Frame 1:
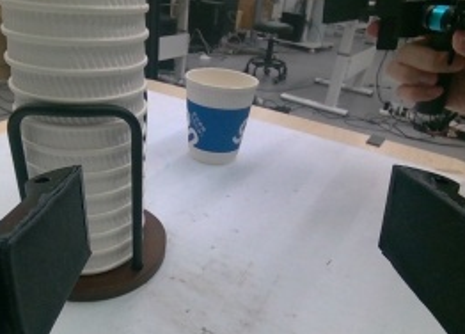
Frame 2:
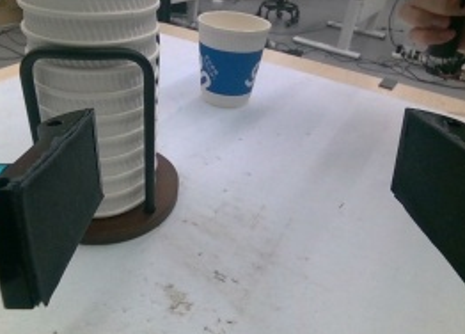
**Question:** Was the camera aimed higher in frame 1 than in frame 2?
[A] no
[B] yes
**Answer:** B

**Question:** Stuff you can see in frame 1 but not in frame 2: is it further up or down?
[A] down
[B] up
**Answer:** B

